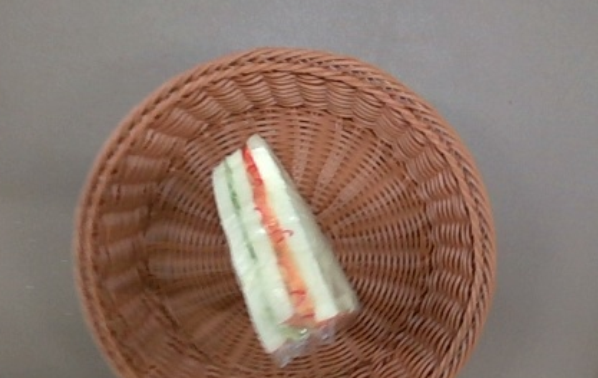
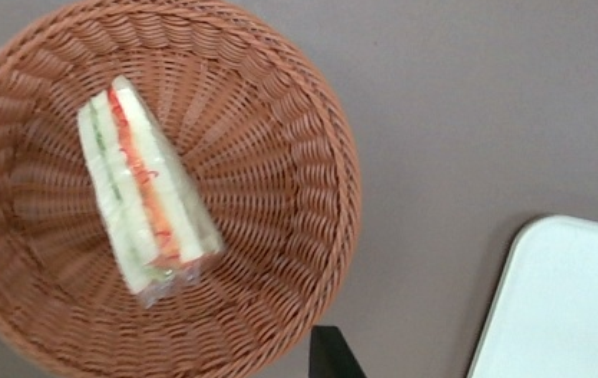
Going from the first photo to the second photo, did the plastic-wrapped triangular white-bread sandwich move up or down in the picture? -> Up.
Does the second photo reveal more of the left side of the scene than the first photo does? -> No.
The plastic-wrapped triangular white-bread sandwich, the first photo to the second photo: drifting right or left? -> Left.
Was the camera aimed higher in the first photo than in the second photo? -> Yes.
